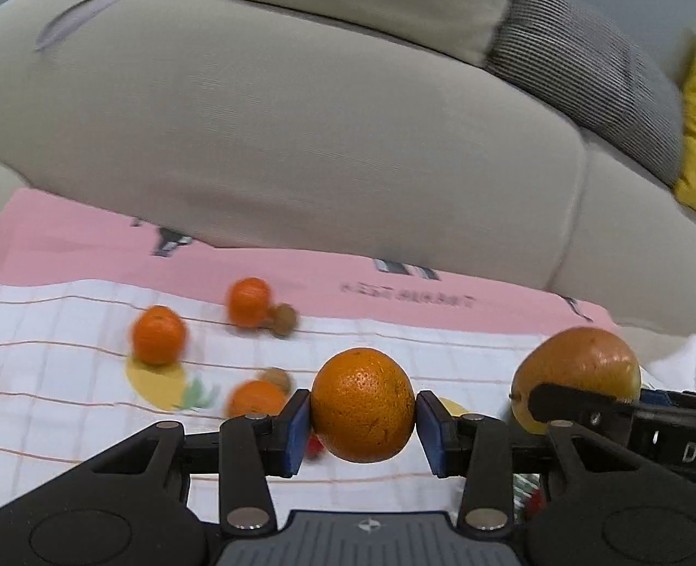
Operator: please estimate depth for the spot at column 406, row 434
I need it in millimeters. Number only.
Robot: 133
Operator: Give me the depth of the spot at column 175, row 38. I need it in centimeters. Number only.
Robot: 37.2
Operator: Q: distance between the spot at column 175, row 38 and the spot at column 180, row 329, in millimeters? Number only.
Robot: 333
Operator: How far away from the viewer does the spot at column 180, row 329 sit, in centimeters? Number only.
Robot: 29.0
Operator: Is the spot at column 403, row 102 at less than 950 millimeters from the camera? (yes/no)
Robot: yes
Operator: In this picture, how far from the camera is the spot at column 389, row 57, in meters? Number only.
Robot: 0.443
